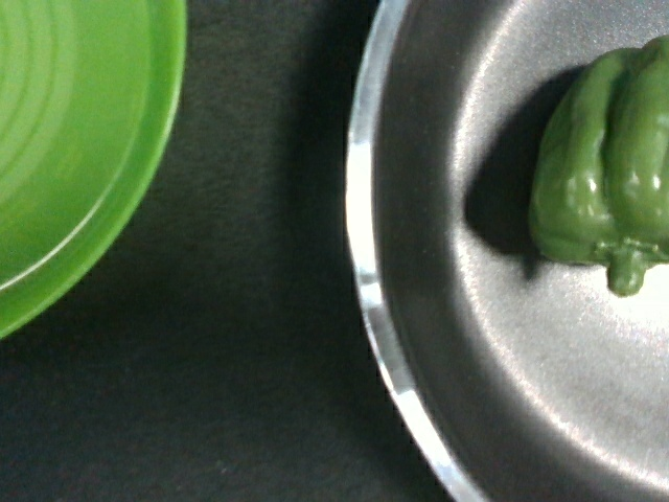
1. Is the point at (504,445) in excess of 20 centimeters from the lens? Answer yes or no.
no
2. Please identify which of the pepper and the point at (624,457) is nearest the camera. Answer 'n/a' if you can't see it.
Of the point at (624,457) and the pepper, the one nearer the lens is the pepper.
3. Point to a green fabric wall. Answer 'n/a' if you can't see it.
n/a
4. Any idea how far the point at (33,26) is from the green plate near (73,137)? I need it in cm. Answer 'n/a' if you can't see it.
The real-world distance between the point at (33,26) and the green plate near (73,137) is approximately 3.4 centimeters.
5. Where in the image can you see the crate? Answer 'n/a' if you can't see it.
n/a
